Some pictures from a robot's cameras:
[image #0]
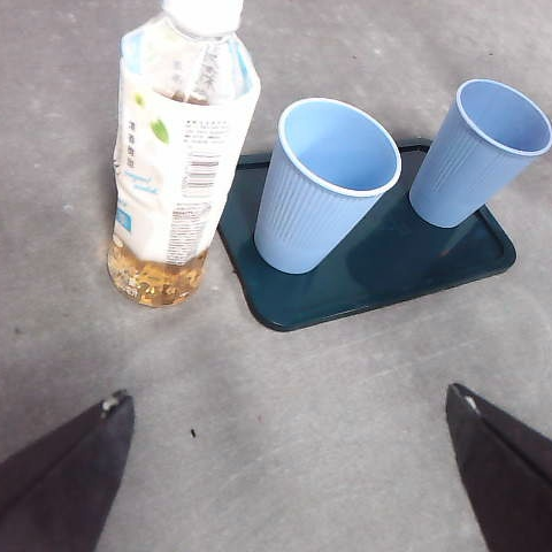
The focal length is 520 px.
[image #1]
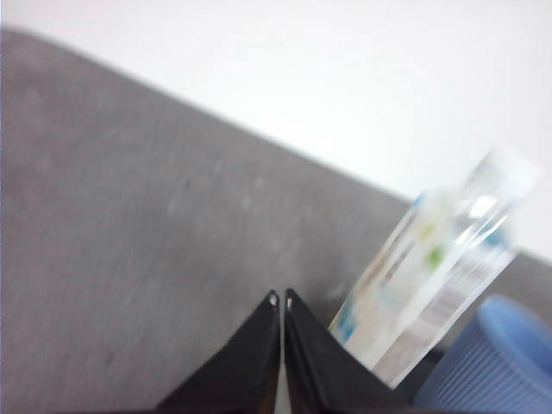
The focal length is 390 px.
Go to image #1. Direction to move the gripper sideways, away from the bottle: left.
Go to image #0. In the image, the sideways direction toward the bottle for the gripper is left.
